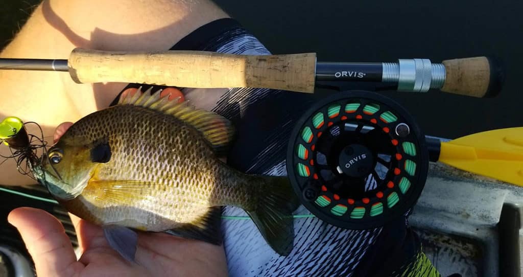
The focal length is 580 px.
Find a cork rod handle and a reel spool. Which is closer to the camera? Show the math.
Cork rod handle: at (195, 69), depth ≈ 43.0 cm
Reel spool: at (357, 160), depth ≈ 36.8 cm
Depths: 36.8 < 43.0
Closer: reel spool
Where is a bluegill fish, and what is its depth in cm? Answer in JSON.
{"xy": [161, 174], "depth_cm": 43.1}
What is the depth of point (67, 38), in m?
0.480
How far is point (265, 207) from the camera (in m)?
0.429
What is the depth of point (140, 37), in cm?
46.9
